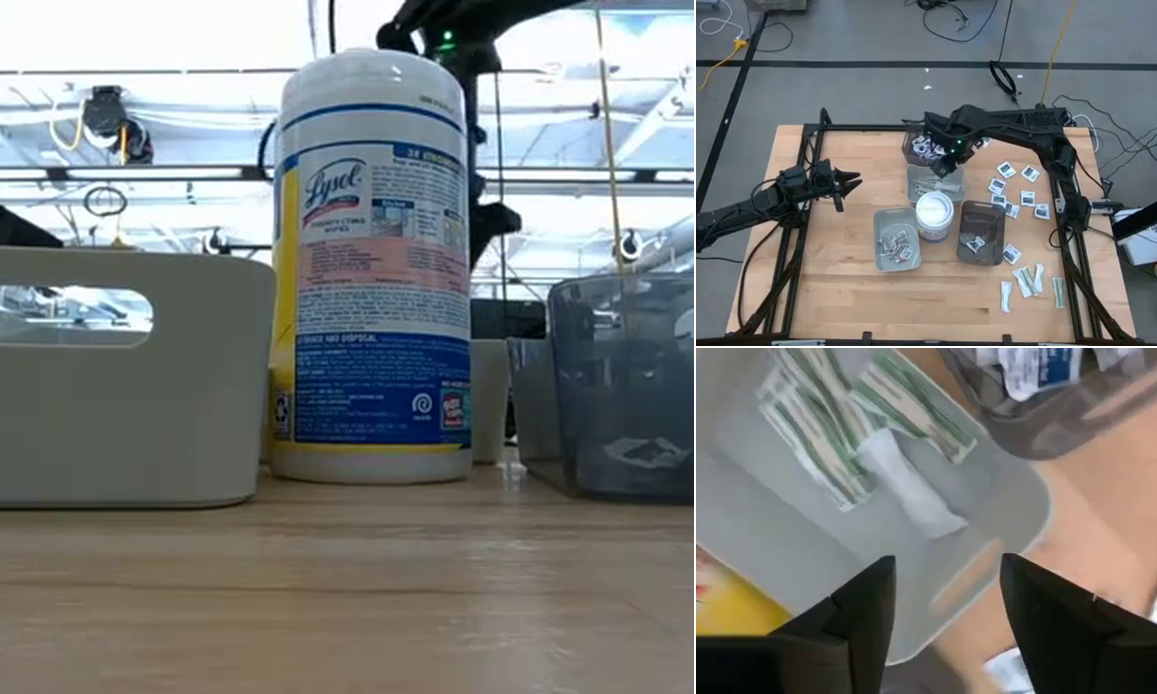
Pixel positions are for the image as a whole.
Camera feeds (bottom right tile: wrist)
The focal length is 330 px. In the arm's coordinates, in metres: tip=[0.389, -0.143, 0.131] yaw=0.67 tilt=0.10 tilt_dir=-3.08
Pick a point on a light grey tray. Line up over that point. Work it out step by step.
Light grey tray: at (738, 508)
Spot straight below the gripper: (947, 484)
Gap right in the image ~ -0.130 m
Gap up in the image ~ -0.011 m
Image right, in the arm's axes = (cos(yaw), sin(yaw)) = (cos(0.67), sin(0.67)) = (0.784, 0.621)
Image up, in the arm's axes = (-sin(yaw), cos(yaw)) = (-0.621, 0.784)
Move = gap right * image right + gap up * image up = -0.130 * (0.784, 0.621) + (-0.011) * (-0.621, 0.784) = (-0.095, -0.089) m
New position = tip + move = (0.389, -0.143) + (-0.095, -0.089) = (0.294, -0.232) m
Distance to move = sqrt((-0.095)**2 + (-0.089)**2) = 0.130 m
Lined up to begin with (within 0.02 m)? 0.130 >= 0.02, so no
